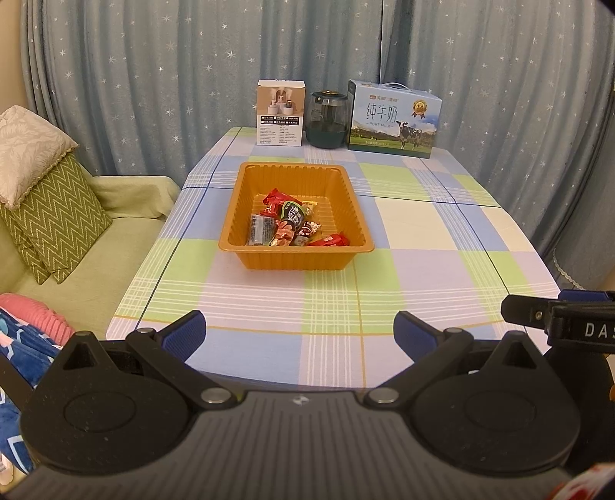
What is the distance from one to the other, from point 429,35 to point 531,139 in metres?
0.705

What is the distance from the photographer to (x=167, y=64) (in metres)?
0.815

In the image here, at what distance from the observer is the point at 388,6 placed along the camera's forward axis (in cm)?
65.4

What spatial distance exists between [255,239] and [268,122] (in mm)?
471

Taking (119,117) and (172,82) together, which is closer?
(172,82)

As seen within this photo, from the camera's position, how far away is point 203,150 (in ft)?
3.526

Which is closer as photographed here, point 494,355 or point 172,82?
point 494,355

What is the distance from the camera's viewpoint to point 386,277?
444 mm

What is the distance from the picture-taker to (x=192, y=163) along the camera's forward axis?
3.647 ft

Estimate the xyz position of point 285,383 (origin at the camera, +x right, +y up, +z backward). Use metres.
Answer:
(-0.017, -0.162, -0.305)

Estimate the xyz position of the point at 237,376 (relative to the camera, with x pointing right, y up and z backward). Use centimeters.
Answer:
(-7.4, -15.6, -30.7)

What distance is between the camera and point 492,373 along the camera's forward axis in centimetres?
5.8

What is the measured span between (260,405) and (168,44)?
1.130 meters

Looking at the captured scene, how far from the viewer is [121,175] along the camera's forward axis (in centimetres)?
111.1

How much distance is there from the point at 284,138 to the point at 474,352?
82.1 cm

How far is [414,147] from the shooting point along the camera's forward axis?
82.3cm

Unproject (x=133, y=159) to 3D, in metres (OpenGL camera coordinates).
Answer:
(-0.747, 0.374, -1.092)

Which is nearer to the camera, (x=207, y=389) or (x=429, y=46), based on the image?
(x=207, y=389)

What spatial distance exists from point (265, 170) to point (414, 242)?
0.331 metres

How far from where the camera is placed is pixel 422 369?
0.069 metres

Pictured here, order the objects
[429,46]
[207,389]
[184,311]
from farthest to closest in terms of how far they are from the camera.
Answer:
1. [429,46]
2. [184,311]
3. [207,389]

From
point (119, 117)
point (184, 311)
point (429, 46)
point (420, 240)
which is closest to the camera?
point (184, 311)

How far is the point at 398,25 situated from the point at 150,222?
3.885 feet
